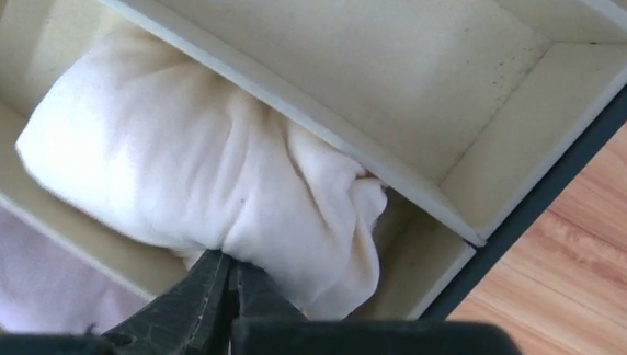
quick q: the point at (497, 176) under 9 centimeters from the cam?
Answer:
nope
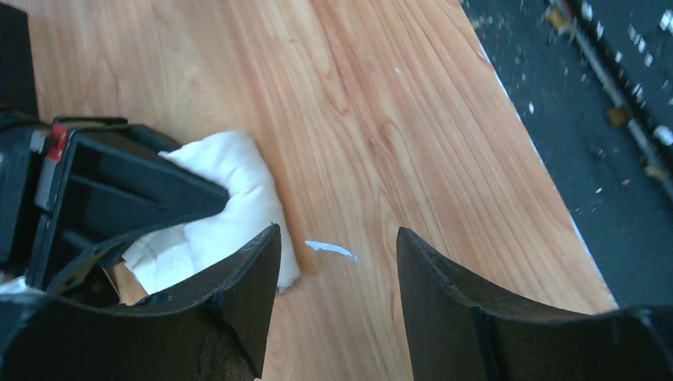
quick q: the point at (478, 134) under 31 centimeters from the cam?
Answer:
yep
